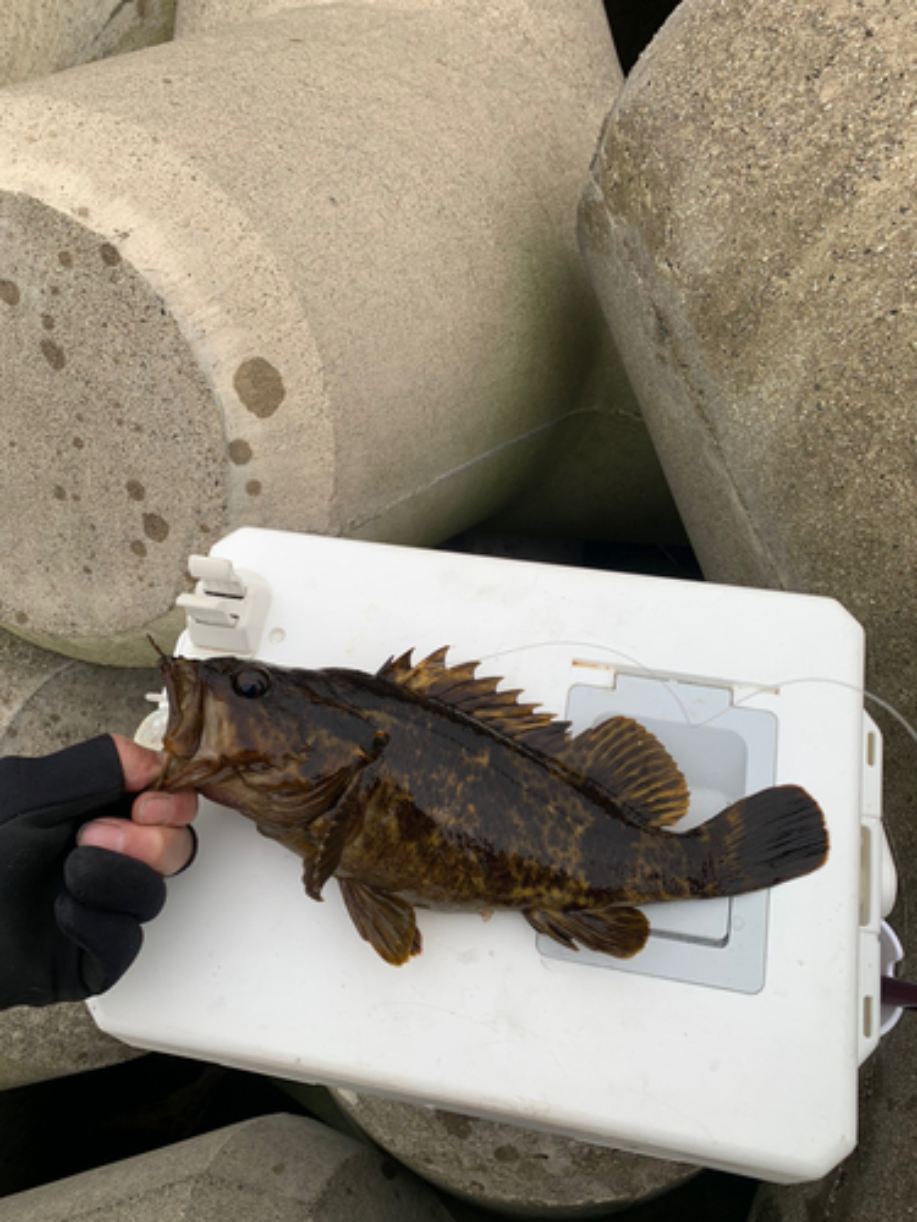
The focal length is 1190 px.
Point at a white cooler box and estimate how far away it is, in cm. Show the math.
Position in the image: (502, 986)
Endpoints: (201, 810), (876, 934)
Size in the image = √((876 - 201)² + (934 - 810)²) = 686 px
Actual size ≈ 37.0 cm
Distance from the camera = focal length · actual size / size in the image = 1190 · 37.0 / 686 = 64.2 cm
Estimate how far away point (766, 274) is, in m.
0.700
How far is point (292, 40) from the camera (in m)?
0.805
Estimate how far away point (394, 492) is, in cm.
83.3
